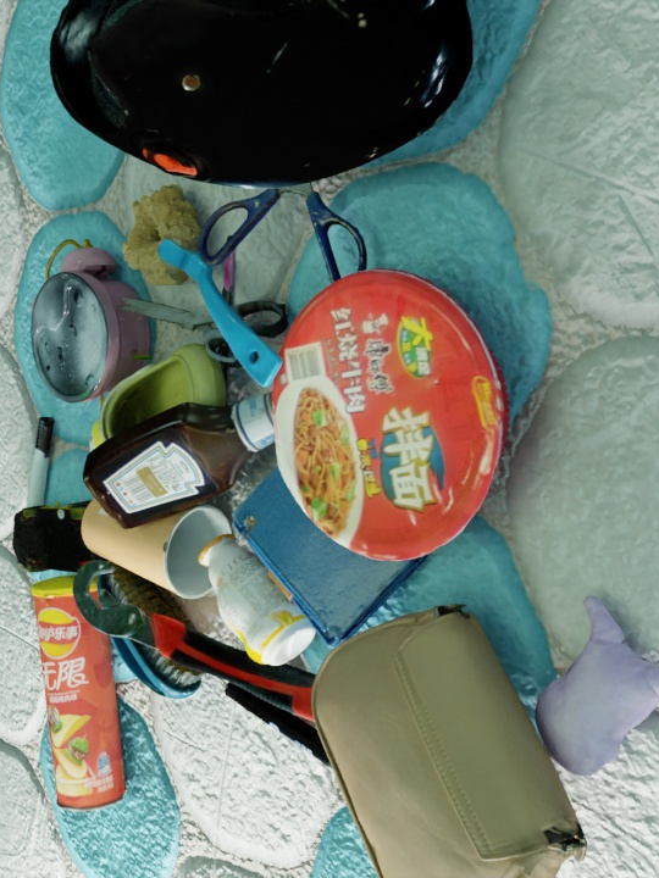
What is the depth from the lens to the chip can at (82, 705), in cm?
107.2
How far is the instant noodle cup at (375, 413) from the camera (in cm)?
75.8
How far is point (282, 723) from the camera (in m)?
0.89
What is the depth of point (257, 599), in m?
0.85
